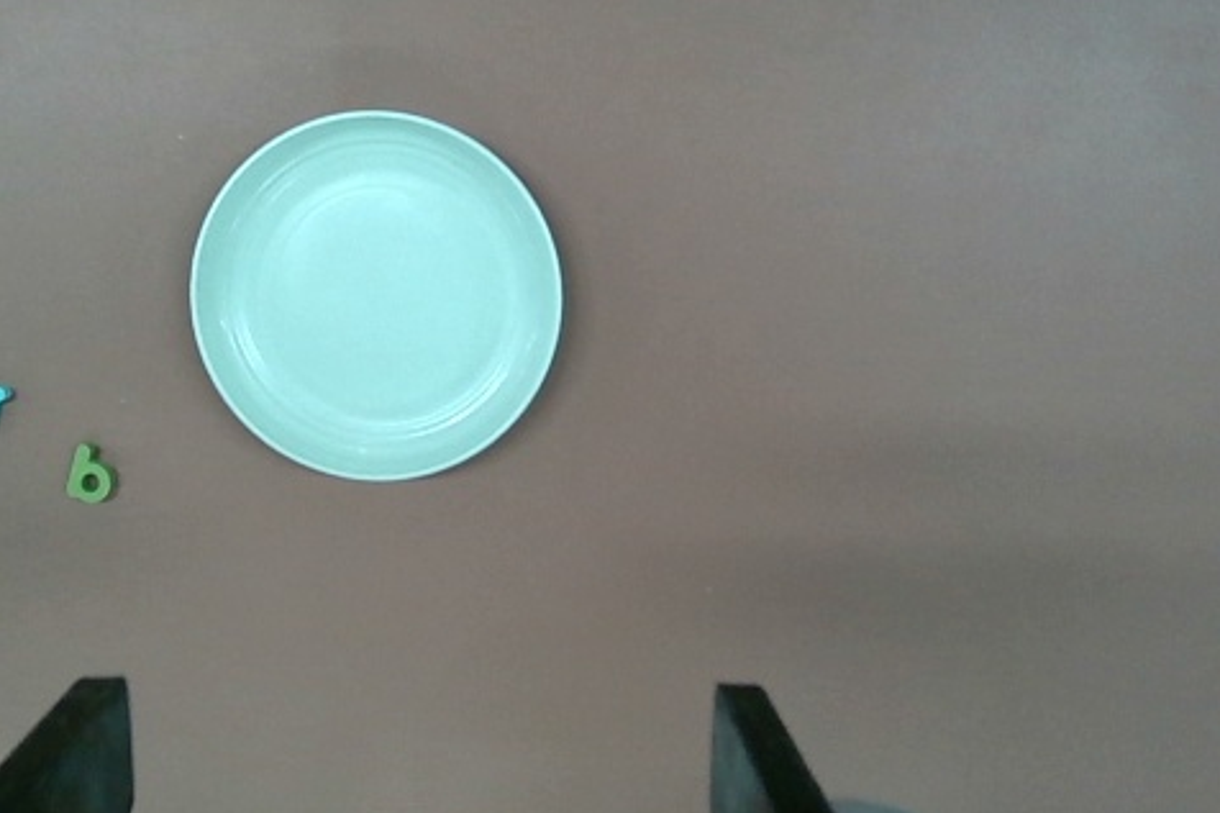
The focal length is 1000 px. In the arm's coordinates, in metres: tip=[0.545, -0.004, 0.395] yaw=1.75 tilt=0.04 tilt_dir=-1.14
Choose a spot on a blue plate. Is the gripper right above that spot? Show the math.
Blue plate: at (378, 283)
Going straight down, the gripper lands at: (495, 365)
Offset right in the picture ≈ -0.065 m
Offset up in the picture ≈ 0.045 m
Picture right, in the arm's axes = (cos(yaw), sin(yaw)) = (cos(1.75), sin(1.75)) = (-0.178, 0.984)
Picture up, in the arm's axes = (-sin(yaw), cos(yaw)) = (-0.984, -0.178)
Move = offset right × picture right + offset up × picture up = -0.065 × (-0.178, 0.984) + 0.045 × (-0.984, -0.178) = (-0.033, -0.072) m
New position = tip + move = (0.545, -0.004) + (-0.033, -0.072) = (0.512, -0.076) m
Distance to move = √((-0.033)² + (-0.072)²) = 0.079 m
Lined up (within 0.02 m)? 0.079 ≥ 0.02, so no
